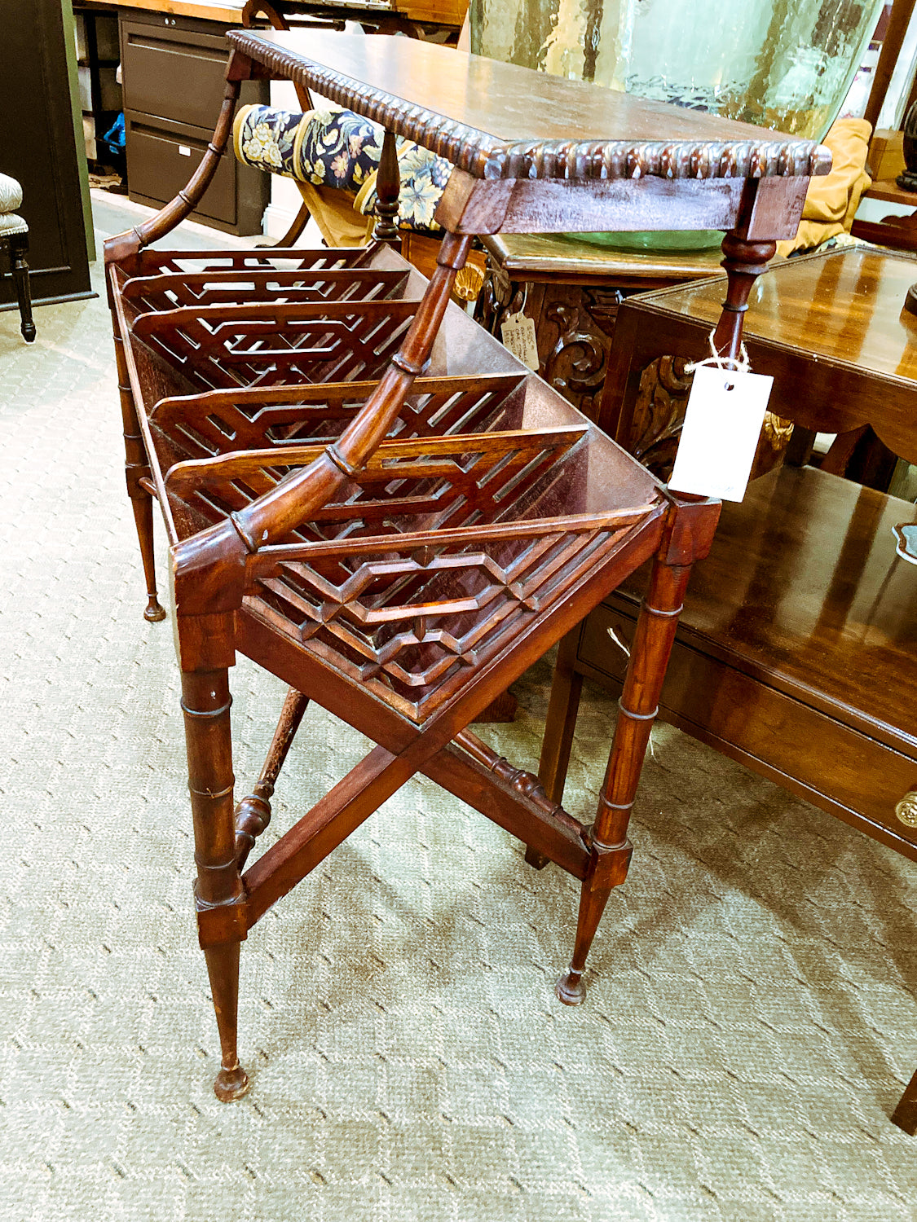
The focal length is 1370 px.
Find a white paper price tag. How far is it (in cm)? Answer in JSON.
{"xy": [720, 432], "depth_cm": 92.9}
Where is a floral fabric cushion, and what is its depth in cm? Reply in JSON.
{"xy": [340, 156], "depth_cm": 219.3}
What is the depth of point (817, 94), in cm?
126.0
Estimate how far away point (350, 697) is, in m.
0.96
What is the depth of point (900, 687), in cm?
110.2
